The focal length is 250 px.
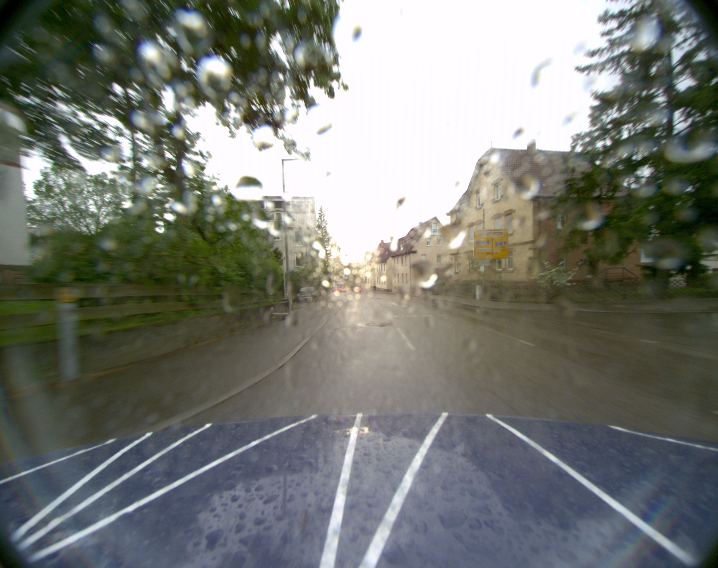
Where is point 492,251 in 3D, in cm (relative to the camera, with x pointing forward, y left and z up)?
(1788, -936, 253)

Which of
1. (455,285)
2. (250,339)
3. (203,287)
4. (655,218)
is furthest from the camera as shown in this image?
(455,285)

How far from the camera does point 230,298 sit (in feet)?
28.1

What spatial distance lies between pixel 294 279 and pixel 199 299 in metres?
21.3

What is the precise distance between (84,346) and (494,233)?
20.1 meters

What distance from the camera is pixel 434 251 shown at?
42092 mm

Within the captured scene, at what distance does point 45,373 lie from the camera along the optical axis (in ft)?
11.7

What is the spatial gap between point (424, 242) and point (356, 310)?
95.9 feet

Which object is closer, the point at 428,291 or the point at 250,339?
the point at 250,339

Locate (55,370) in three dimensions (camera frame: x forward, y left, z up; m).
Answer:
(3.55, 4.30, -1.18)

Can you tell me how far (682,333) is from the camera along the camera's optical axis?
23.0ft

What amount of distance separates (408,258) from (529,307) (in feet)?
98.0

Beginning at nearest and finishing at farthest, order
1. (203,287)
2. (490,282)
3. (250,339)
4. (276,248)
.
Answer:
1. (203,287)
2. (250,339)
3. (490,282)
4. (276,248)

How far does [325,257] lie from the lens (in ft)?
112

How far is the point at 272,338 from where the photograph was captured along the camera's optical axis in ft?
26.2

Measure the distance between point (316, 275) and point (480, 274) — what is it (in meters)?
17.3

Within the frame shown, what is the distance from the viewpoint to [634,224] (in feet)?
32.4

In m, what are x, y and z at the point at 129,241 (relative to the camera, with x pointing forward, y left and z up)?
(5.39, 4.93, 0.96)

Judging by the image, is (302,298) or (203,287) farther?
(302,298)

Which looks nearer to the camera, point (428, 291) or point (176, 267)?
point (176, 267)

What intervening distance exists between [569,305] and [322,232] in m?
28.0

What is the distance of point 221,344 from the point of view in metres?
7.03

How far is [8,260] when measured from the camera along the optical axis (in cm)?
1063
